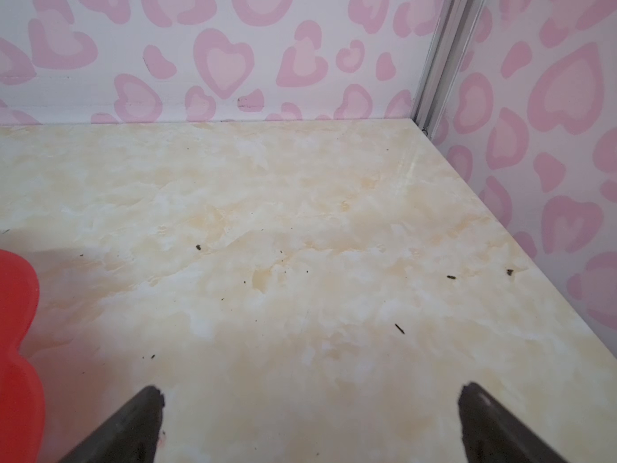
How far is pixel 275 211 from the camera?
285 mm

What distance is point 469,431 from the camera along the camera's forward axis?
0.287ft

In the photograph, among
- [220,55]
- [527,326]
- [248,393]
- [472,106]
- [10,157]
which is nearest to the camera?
[248,393]

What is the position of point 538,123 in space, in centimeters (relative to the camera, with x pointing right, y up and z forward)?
(24.5, 10.8, 31.8)

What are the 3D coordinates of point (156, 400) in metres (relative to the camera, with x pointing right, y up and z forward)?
(-0.046, -0.048, 0.091)

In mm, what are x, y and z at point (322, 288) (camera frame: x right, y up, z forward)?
(11, -41, 231)

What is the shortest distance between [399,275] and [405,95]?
1.060 feet

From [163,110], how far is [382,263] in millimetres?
349

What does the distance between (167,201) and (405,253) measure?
22.2cm

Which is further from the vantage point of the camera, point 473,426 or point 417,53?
point 417,53

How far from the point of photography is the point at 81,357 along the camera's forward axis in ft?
0.600

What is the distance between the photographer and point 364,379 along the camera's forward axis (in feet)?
0.616

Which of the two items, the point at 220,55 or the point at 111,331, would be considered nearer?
the point at 111,331

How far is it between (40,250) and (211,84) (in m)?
0.267

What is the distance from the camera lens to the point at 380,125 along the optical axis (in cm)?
42.1

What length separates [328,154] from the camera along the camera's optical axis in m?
0.360

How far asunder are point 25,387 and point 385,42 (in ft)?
1.528

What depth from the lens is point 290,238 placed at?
0.263 metres

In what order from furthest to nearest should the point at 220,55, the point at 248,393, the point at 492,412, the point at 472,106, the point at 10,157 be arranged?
the point at 472,106 → the point at 220,55 → the point at 10,157 → the point at 248,393 → the point at 492,412

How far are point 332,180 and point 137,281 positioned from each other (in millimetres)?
204

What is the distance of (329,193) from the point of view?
310mm

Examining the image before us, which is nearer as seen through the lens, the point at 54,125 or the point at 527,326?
the point at 527,326

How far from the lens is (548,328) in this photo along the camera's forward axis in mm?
223
